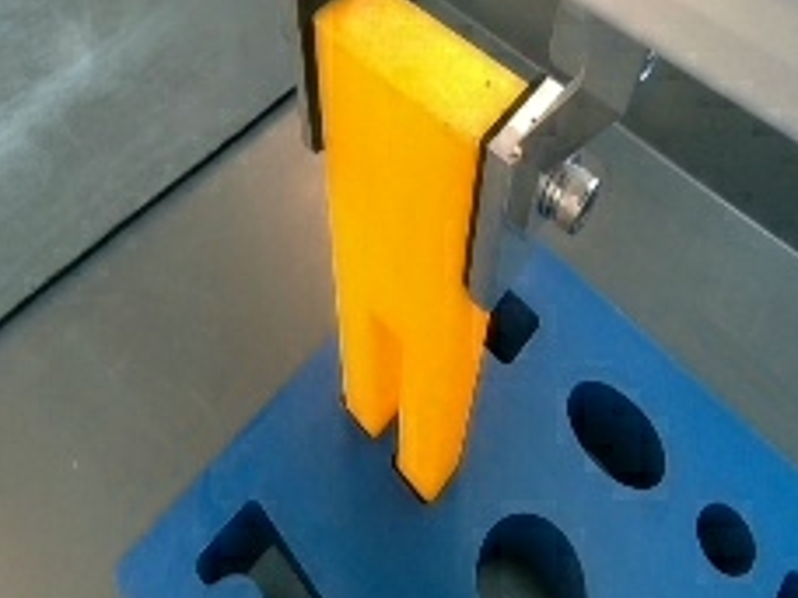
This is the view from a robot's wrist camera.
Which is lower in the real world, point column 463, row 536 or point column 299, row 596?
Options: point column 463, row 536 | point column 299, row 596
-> point column 299, row 596
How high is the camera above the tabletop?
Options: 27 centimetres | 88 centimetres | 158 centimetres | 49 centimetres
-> 27 centimetres
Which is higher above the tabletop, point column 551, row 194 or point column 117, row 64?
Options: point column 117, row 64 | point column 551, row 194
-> point column 551, row 194
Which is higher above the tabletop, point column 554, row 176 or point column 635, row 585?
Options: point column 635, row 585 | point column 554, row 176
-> point column 554, row 176
